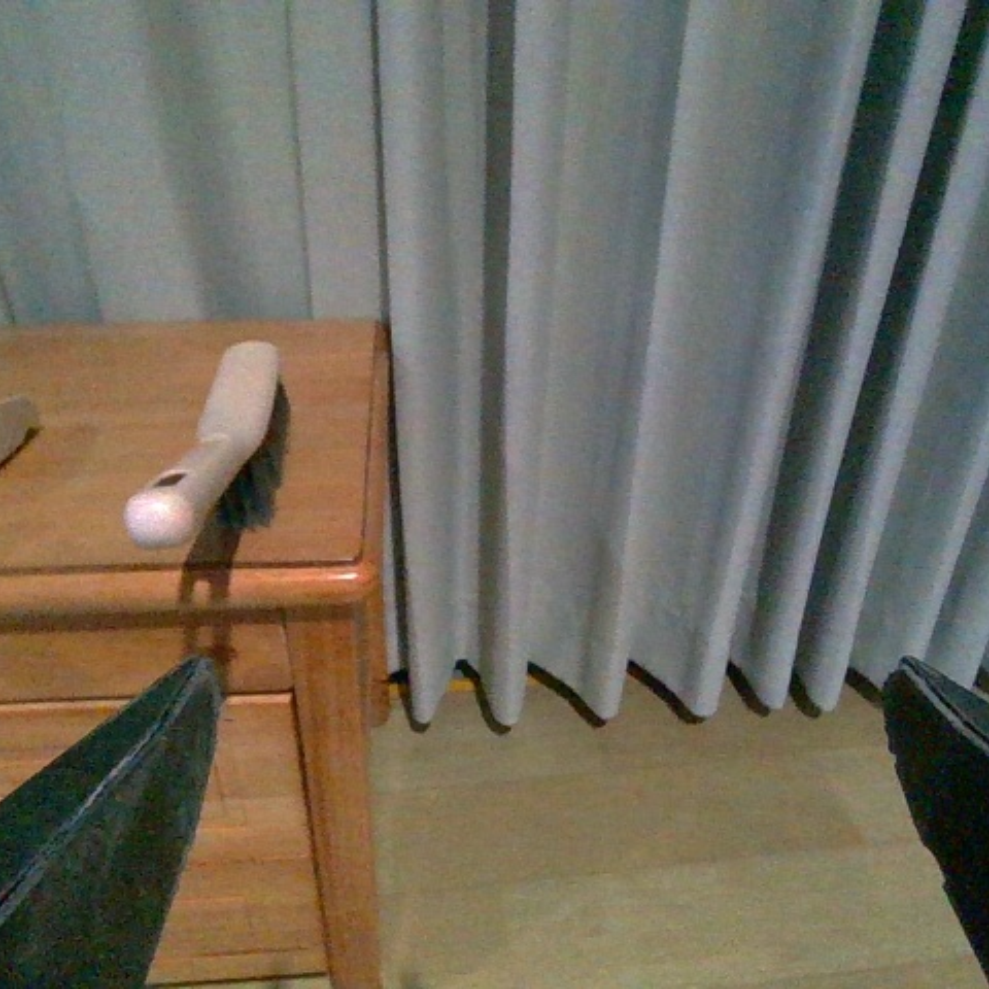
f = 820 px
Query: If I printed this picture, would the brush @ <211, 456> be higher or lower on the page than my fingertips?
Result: Higher
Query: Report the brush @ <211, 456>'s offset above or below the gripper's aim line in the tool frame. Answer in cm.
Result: down: 11.2
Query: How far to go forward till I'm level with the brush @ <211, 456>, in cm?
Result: 28.6
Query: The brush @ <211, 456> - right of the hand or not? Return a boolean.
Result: False
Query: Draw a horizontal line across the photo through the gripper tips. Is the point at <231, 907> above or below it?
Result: Below
